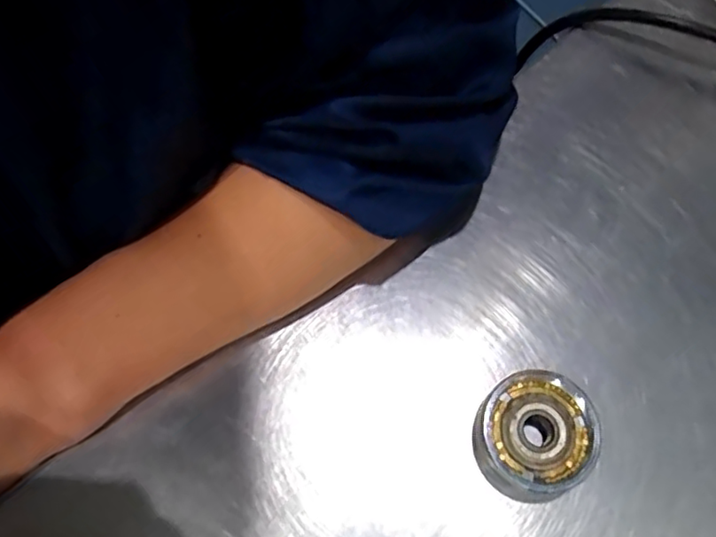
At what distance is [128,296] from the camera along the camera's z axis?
0.251m

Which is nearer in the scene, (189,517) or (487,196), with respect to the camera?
(189,517)

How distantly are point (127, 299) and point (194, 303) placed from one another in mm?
26

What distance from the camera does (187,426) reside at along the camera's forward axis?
0.274m

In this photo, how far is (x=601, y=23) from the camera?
35.3 centimetres

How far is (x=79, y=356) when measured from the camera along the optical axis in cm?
24.8

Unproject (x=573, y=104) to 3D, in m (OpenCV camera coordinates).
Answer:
(0.119, -0.091, 0.338)

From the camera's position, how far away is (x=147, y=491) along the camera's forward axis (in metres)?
0.260

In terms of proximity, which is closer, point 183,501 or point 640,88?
point 183,501

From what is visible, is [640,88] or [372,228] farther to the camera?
[640,88]

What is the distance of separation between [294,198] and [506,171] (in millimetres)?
125

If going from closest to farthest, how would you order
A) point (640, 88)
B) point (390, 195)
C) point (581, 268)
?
point (390, 195) < point (581, 268) < point (640, 88)

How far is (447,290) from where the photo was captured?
29.5cm

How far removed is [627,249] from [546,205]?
4.6 centimetres

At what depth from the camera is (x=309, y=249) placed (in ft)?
0.849

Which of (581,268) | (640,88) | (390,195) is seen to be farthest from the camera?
(640,88)

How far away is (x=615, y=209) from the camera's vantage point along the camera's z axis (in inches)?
12.37

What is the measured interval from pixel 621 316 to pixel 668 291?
0.030 meters

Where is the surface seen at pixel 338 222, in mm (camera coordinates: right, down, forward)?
(-8, -19, 256)

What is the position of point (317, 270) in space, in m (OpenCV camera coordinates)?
(-0.017, 0.001, 0.265)

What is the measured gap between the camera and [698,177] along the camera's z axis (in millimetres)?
321

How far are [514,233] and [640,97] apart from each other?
0.400 feet
